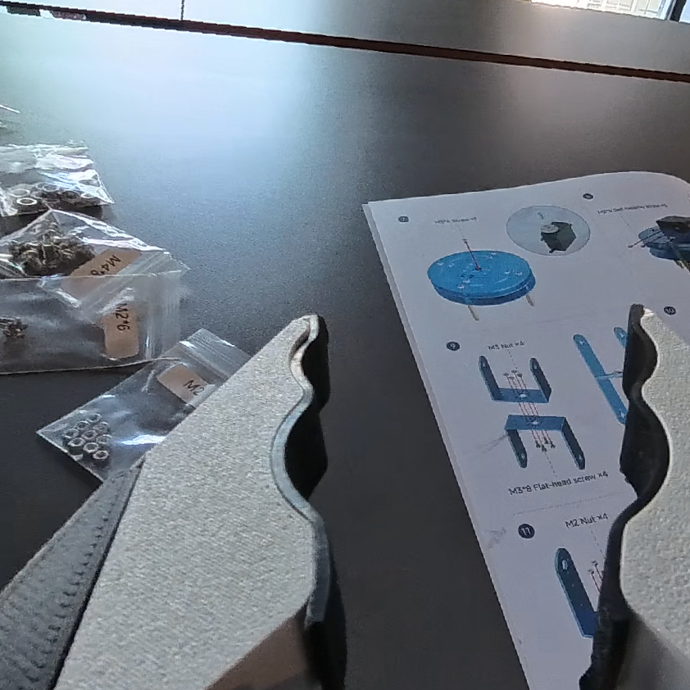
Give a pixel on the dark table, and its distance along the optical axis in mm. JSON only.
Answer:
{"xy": [290, 133], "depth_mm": 379}

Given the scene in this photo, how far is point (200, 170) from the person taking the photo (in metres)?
0.342

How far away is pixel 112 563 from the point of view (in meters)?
0.083

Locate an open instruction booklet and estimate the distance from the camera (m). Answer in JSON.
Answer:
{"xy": [588, 293], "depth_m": 0.274}

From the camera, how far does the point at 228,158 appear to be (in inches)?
13.86

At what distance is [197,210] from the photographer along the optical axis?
0.315m

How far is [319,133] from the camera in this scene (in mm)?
382

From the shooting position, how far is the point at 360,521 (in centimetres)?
19.7

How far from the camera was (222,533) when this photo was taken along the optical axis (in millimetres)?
85

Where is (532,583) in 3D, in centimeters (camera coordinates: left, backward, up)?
(-5.5, -18.1, -6.9)

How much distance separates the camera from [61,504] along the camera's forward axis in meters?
0.200
